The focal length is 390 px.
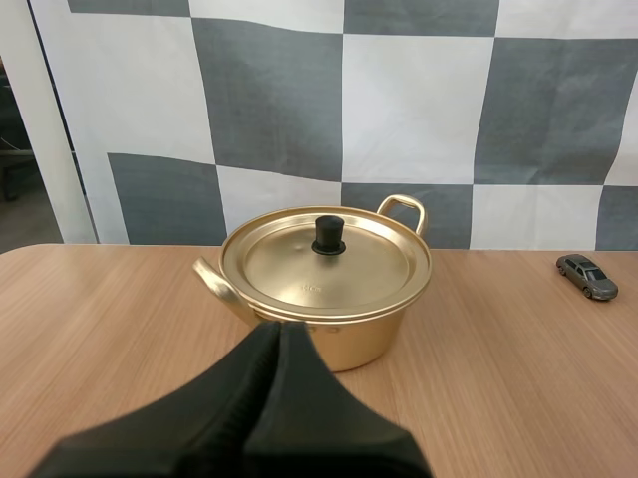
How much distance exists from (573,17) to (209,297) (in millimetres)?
467

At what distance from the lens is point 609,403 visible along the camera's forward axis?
273 mm

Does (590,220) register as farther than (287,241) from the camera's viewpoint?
Yes

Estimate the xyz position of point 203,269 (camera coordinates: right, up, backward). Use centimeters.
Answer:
(-8.2, -2.1, -26.2)

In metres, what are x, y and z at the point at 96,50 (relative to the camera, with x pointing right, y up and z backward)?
(-0.258, 0.211, -0.431)

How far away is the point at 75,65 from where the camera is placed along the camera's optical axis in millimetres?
441

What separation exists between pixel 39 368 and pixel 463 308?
36.0cm

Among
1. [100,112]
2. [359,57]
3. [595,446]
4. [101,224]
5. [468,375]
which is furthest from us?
[101,224]

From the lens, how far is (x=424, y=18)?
1.331 feet

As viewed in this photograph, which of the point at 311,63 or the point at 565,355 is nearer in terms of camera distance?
the point at 565,355

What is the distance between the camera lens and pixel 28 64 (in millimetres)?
434

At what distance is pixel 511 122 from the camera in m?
0.437

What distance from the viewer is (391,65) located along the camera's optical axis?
16.60 inches

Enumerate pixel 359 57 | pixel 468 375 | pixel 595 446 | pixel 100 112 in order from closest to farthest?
pixel 595 446 < pixel 468 375 < pixel 359 57 < pixel 100 112

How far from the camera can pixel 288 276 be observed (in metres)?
0.287

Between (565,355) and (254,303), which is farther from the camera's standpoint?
(565,355)

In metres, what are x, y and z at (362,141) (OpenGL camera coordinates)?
(0.042, 0.110, -0.444)

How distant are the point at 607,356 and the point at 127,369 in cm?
38.3

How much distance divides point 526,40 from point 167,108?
40.3 centimetres

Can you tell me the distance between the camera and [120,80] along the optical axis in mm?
441

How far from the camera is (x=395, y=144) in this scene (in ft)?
1.460

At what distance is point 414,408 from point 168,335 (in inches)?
8.15

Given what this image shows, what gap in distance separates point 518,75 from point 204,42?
1.125 feet
